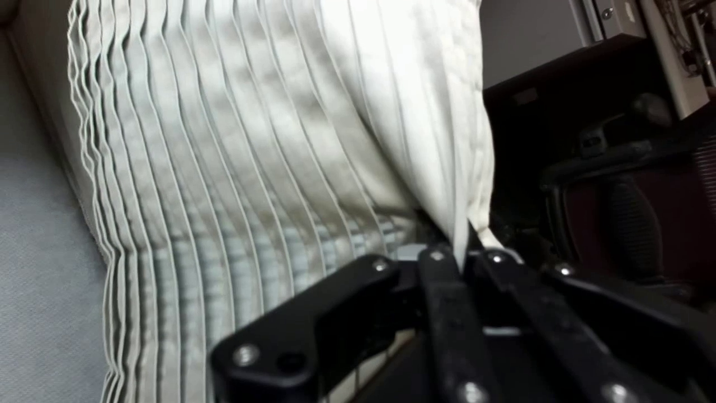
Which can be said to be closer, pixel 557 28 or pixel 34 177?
pixel 34 177

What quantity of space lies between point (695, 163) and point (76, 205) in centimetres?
116.8

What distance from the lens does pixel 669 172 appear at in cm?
97.6

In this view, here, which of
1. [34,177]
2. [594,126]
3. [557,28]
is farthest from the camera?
[594,126]

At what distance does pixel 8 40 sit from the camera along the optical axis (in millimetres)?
382

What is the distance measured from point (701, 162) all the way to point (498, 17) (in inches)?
22.44

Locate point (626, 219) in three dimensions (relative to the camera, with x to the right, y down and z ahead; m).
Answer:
(0.682, 0.045, 1.054)

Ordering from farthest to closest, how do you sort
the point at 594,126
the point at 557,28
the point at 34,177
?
the point at 594,126 > the point at 557,28 > the point at 34,177

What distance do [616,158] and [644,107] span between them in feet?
0.45

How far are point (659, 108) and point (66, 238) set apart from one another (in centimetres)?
125.4

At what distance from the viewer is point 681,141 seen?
37.83 inches

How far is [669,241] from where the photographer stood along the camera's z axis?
3.254 ft

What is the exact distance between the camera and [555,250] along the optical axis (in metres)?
1.27

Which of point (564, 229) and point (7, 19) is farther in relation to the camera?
point (564, 229)

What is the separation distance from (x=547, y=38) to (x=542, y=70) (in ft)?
0.27

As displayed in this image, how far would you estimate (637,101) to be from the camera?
1.05 metres

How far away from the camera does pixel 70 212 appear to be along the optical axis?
376mm

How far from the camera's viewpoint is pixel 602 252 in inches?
44.04

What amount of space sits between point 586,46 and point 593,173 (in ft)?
1.15

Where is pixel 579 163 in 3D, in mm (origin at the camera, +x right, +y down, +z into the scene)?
(604, -108, 1133)

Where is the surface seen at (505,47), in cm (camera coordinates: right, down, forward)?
(35.7, -38.1, 101.2)

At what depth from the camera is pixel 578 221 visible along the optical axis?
3.760 ft

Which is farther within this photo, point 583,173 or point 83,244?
point 583,173
